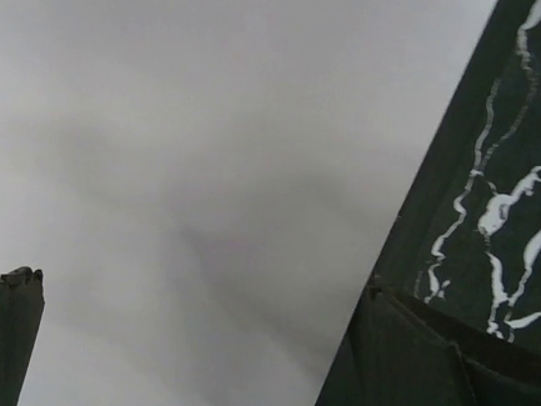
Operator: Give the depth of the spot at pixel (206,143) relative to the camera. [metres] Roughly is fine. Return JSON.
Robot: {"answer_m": 0.23}
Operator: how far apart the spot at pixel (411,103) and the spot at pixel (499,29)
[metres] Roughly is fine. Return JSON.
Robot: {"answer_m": 0.04}
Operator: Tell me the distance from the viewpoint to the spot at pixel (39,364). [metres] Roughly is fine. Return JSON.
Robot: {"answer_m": 0.26}
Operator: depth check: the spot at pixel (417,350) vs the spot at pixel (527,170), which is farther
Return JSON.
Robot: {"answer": "spot at pixel (527,170)"}
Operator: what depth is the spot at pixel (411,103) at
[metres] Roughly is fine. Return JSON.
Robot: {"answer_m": 0.24}
